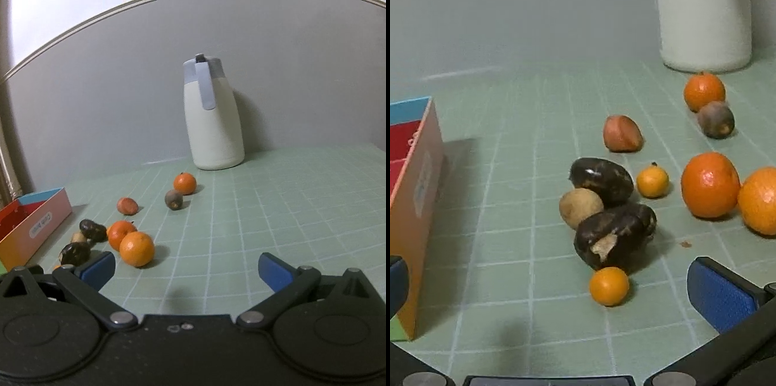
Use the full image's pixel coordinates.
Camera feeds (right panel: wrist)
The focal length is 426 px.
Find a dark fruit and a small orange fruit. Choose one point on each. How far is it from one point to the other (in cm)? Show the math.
Dark fruit: at (616, 235), depth ≈ 20.8 cm
Small orange fruit: at (610, 286), depth ≈ 19.6 cm
Offset across the image ≈ 2.3 cm
Depth offset = 20.8 − 19.6 = 1.2 cm
Total distance = √(offset across the image² + depth offset²) = √(2.3² + 1.2²) = 2.6 cm
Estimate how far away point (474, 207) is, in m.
0.307
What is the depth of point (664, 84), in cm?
49.4
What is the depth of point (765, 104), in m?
0.396
